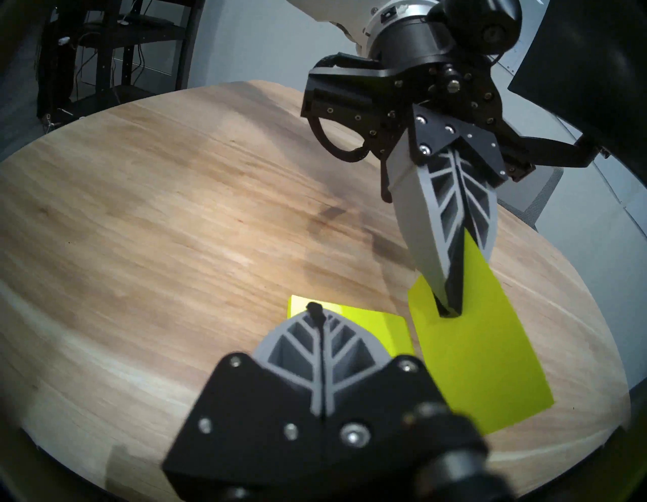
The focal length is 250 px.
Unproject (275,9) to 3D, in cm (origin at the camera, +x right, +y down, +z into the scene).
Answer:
(-26.6, -140.1, 123.0)

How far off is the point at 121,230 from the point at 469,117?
0.194 meters

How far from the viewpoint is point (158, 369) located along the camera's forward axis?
0.086 m

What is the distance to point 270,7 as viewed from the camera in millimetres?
1223

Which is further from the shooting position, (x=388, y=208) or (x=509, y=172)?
(x=388, y=208)

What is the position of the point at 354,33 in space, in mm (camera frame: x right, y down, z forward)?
(31, -188, 192)

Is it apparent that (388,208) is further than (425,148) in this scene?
Yes

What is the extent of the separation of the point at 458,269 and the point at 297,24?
1778 millimetres

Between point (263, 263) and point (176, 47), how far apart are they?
1.946 metres

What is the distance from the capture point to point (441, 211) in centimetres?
9.8

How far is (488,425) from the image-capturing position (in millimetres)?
63

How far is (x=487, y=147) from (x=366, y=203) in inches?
5.63

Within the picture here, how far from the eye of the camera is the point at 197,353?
3.79 inches

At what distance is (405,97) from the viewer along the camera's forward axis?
0.120 metres

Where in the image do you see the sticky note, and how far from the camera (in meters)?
(489, 350), 0.073 meters

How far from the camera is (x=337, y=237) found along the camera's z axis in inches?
7.42

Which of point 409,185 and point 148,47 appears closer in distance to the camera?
point 409,185

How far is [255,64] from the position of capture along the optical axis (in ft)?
4.758
